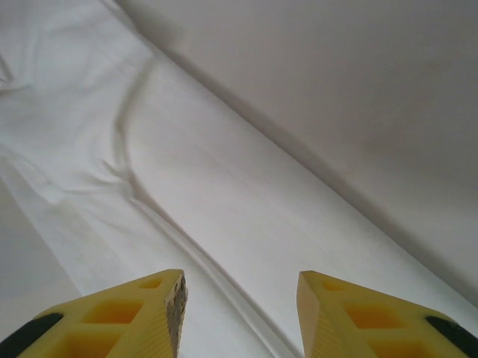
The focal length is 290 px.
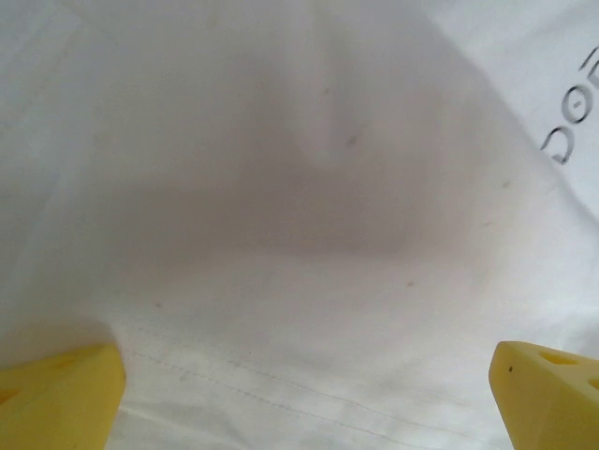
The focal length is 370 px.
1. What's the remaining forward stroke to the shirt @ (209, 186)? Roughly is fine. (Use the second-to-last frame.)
87 millimeters.
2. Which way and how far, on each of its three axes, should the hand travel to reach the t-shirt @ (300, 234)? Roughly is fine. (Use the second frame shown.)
2 millimeters to the left, 20 millimeters up and 32 millimeters forward.
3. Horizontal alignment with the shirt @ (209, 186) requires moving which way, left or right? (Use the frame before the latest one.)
Left.
